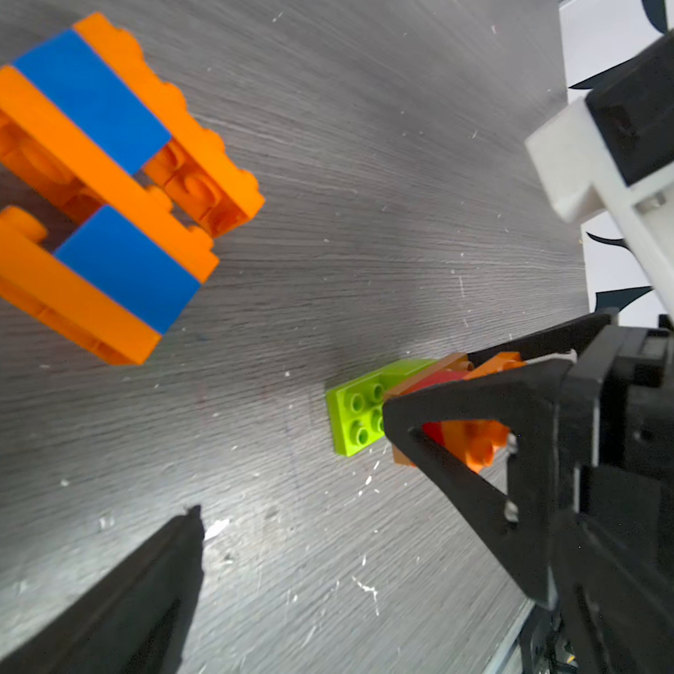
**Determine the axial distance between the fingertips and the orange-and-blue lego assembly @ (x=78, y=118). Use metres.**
0.049 m

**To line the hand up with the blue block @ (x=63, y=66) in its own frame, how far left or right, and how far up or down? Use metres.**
left 0.079 m; up 0.100 m

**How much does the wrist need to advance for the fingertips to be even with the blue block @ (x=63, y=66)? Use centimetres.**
5.4 cm

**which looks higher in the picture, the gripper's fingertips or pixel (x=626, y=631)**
the gripper's fingertips

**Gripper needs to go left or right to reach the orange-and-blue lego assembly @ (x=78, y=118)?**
left

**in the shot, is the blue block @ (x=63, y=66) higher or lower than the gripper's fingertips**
higher

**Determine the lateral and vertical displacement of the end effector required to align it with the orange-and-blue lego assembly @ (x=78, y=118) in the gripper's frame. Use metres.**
left 0.077 m; up 0.089 m

